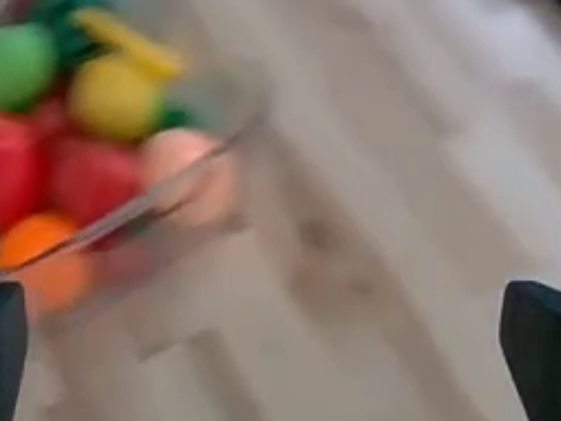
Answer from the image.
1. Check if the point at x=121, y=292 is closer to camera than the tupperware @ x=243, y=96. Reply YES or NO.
YES
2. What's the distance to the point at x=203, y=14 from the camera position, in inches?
19.8 in
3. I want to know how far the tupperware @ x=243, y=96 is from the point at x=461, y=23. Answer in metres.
0.165 m
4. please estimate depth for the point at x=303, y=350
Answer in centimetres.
39.3 cm
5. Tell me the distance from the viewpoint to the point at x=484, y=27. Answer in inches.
20.1 in
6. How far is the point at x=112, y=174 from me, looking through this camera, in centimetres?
38.0 cm
